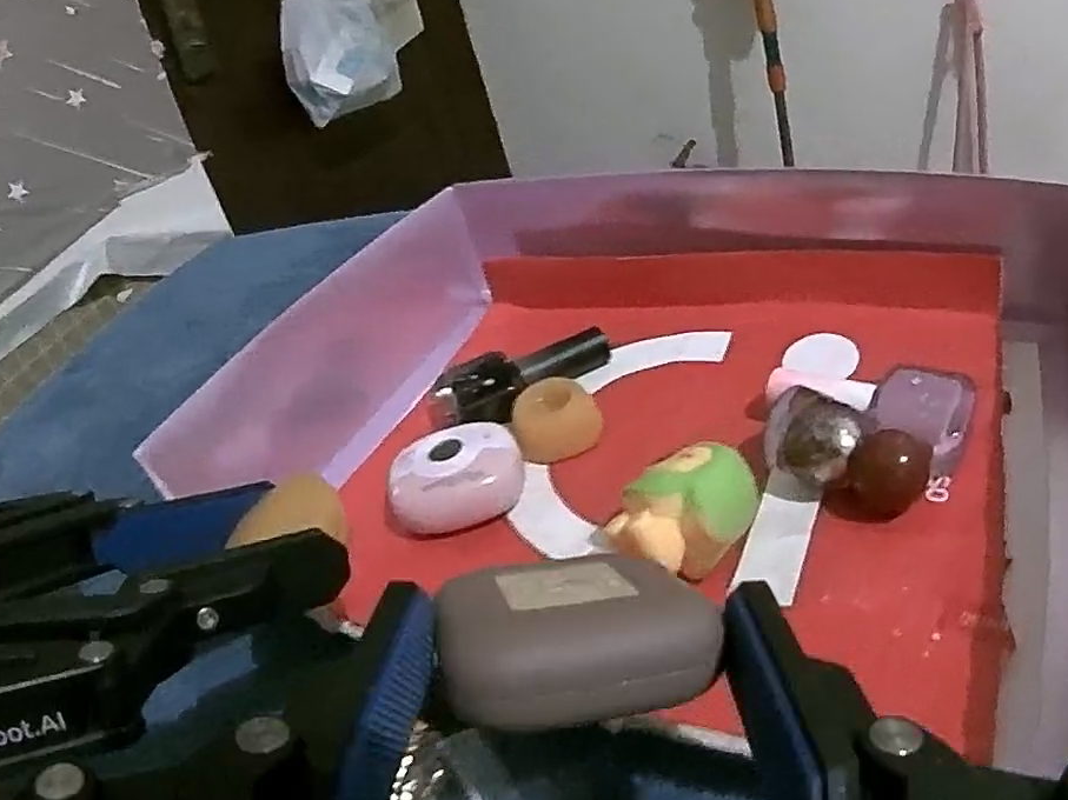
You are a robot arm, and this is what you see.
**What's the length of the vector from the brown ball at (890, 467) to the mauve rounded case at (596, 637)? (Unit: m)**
That's roughly 0.139 m.

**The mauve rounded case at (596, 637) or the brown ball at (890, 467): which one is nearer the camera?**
The mauve rounded case sits closer.

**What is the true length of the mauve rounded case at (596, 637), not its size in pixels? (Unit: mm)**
My estimate is 45 mm.

